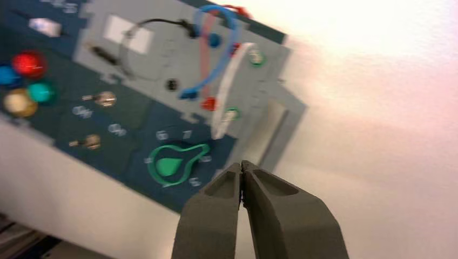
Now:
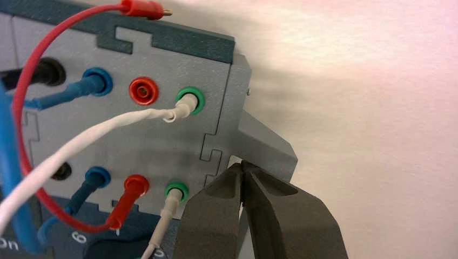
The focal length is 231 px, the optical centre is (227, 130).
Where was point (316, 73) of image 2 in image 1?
[374, 78]
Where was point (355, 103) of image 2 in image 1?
[400, 102]
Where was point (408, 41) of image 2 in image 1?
[437, 64]
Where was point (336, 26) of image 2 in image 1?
[389, 51]
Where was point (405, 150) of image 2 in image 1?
[439, 142]
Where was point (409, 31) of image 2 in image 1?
[437, 57]
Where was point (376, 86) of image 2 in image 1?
[415, 91]
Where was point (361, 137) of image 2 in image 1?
[404, 128]
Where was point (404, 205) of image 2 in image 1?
[440, 193]
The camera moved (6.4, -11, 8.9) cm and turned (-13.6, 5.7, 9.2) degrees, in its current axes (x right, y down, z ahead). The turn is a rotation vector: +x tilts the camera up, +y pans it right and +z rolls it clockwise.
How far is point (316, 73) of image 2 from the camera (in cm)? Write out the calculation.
In image 1: (374, 78)
Lens distortion: small
Corrected for the turn = (374, 78) rotated by (13.6, -5.7, -9.2) degrees = (341, -2)
Parallax in y = -2 - 73 = -75 px
Pixels from centre = -2 - 130 = -132 px
Depth = (focal length * move down - pixels from centre * move ahead) / parallax = (231 * (-11) - (-132) * 8.9) / (-75) = (-2541 - (-1174.8)) / (-75) = -1366.2 / (-75) = 18.2 cm
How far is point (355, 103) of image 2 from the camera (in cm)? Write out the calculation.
In image 1: (400, 102)
Lens distortion: small
Corrected for the turn = (400, 102) rotated by (13.6, -5.7, -9.2) degrees = (366, 21)
Parallax in y = 21 - 103 = -82 px
Pixels from centre = 21 - 130 = -109 px
Depth = (focal length * move down - pixels from centre * move ahead) / parallax = (231 * (-11) - (-109) * 8.9) / (-82) = (-2541 - (-970.1)) / (-82) = -1570.9 / (-82) = 19.2 cm
